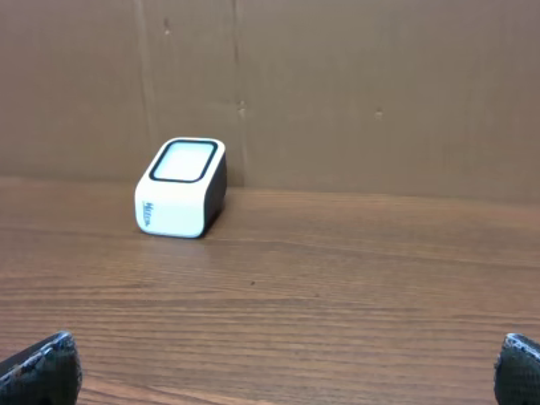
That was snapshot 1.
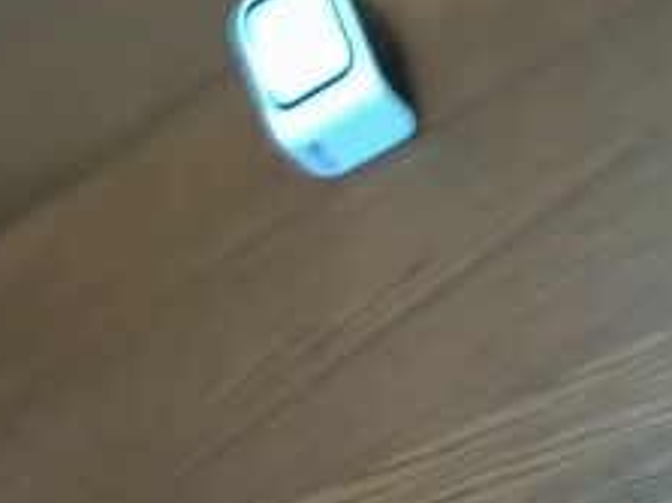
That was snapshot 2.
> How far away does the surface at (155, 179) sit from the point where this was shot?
85.9 cm.
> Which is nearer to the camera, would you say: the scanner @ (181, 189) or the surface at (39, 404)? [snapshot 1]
The surface at (39, 404).
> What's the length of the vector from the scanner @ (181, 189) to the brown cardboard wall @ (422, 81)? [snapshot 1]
33.3 cm.
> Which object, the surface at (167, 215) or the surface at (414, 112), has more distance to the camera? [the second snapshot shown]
The surface at (167, 215).
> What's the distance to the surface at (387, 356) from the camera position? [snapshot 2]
64.7 cm.
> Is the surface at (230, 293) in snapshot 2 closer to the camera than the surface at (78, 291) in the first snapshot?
No.
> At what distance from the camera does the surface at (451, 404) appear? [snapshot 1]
29.5 cm.
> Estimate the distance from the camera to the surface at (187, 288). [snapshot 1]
43.2 cm.
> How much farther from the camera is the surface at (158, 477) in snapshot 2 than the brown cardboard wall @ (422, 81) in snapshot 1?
19.4 cm.
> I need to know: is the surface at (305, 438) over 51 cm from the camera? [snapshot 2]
Yes.
